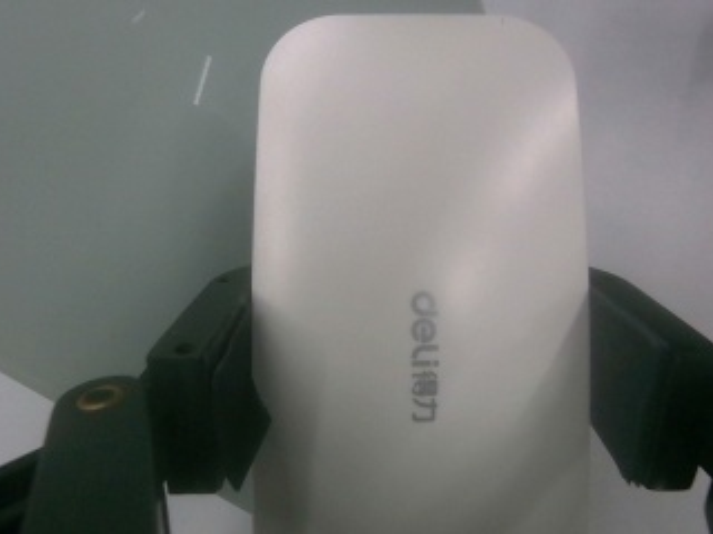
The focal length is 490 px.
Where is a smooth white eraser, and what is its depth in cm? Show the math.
Pixel: (417, 277)
Edge pixels: (255, 274), (587, 274)
Size in the image = 587 - 255 = 332 px
Actual size ≈ 5.9 cm
Depth = focal length * actual size / size in the image = 490 * 5.9 / 332 = 8.7 cm
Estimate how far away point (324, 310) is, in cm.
8.2
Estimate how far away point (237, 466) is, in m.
0.075
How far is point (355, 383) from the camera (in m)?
0.082
